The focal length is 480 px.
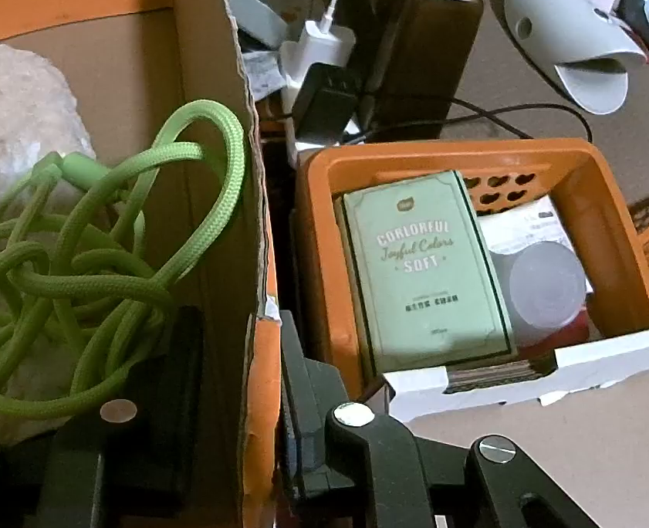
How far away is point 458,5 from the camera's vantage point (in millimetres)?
331

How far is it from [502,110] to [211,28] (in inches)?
17.14

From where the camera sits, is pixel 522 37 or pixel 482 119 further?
pixel 522 37

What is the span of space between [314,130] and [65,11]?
0.235 meters

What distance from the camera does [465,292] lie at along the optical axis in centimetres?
25.9

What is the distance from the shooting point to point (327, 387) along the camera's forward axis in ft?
0.304

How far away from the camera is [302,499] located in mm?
72

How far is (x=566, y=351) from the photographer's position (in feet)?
0.618

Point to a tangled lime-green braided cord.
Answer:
(27, 257)

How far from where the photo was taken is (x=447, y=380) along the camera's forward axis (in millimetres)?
188

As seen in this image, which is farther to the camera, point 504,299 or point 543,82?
point 543,82

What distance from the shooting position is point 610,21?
0.479 m

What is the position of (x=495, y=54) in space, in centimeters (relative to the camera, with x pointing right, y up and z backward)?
(23.2, 25.7, -54.7)

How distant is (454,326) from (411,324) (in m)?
0.023

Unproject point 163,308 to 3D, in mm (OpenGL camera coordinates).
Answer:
(-36, -11, -104)

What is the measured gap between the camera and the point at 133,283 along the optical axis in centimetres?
9.9

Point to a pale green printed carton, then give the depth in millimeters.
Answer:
(427, 272), 266 millimeters

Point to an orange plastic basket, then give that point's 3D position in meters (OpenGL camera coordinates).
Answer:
[319, 226], at (-0.003, 0.022, -0.276)

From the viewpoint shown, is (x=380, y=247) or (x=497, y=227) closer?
(x=380, y=247)

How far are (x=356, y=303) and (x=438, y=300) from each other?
0.046m
